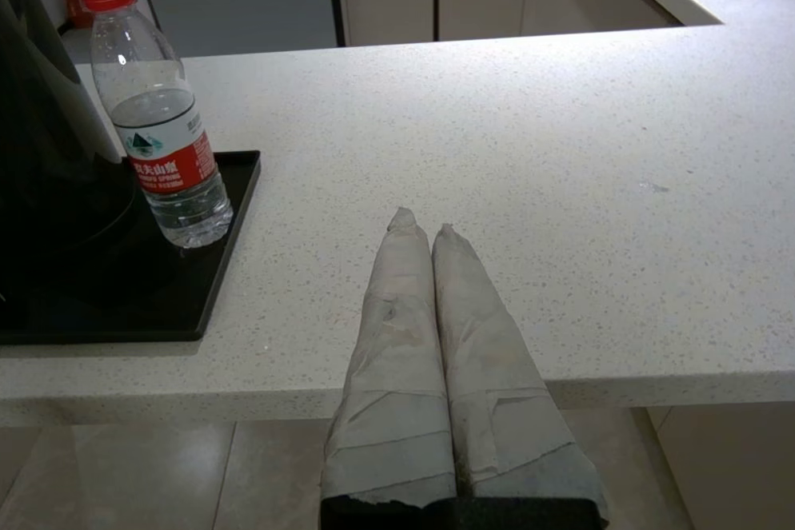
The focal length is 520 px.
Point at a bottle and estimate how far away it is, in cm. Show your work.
Position in the image: (146, 97)
Opposite edges: (116, 129), (194, 100)
Size in the image = √((194 - 116)² + (129 - 100)²) = 83 px
Physical size ≈ 6.0 cm
Depth = focal length × physical size / size in the image = 520 × 6.0 / 83 = 37.6 cm
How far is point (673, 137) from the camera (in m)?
0.543
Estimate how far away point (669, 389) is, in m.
0.354
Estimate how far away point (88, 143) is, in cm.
42.9
